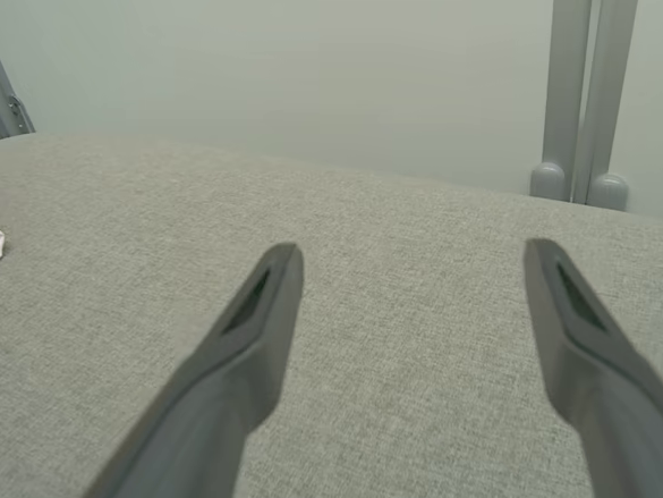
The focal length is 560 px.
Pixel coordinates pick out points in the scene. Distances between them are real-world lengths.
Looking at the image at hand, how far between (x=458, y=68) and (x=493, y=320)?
1.433 feet

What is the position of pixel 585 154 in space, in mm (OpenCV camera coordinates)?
(284, -104, 591)

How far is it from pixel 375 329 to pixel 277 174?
194mm

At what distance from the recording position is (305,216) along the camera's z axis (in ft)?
1.162

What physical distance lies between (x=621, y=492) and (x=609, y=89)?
566mm

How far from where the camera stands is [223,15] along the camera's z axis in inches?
29.16

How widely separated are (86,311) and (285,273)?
0.235 metres

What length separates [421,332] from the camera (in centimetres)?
25.4

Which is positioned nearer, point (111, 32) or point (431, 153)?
point (431, 153)

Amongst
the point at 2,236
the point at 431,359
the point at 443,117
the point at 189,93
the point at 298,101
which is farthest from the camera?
the point at 189,93

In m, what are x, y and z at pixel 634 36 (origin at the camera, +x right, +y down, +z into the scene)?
(0.290, -0.203, 0.495)

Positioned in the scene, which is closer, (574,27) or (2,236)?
(2,236)

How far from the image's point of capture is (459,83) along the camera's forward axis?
24.54 inches

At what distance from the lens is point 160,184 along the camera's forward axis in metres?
0.421

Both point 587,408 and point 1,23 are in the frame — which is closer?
point 587,408

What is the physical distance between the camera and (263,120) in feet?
2.673

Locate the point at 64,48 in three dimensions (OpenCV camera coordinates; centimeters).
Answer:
(-43.8, -33.2, 94.6)

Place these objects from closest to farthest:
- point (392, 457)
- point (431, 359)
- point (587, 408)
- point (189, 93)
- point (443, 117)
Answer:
point (587, 408) → point (392, 457) → point (431, 359) → point (443, 117) → point (189, 93)

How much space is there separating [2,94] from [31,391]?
40.88 inches

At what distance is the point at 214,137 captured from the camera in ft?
2.900

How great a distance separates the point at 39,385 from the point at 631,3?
545 mm

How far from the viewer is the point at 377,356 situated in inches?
9.69

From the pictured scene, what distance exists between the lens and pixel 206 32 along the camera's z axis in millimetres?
773
